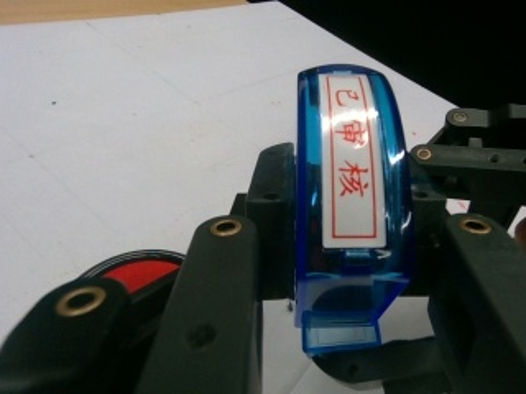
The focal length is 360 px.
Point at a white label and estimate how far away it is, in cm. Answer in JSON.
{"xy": [352, 163], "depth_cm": 8.1}
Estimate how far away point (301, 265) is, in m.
0.077
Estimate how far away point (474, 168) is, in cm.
12.2
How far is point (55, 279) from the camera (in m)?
0.160
